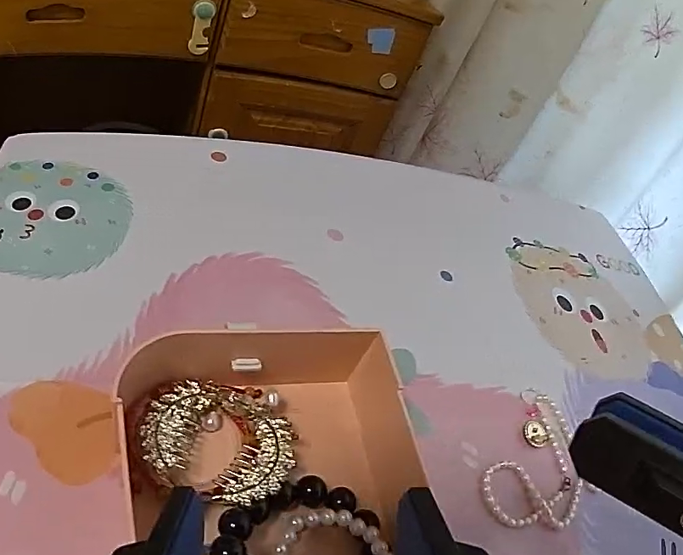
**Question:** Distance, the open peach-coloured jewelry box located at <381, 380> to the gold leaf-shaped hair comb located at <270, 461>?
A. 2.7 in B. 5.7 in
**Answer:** A

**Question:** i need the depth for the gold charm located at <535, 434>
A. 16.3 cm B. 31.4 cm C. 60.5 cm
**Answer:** B

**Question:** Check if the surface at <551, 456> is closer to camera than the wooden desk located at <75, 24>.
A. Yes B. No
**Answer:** A

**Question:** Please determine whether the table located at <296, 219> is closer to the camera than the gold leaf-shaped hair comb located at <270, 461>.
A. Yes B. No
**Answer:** B

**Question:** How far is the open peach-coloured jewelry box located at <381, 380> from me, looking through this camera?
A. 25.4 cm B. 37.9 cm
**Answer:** A

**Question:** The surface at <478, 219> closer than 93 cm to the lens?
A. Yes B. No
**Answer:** A

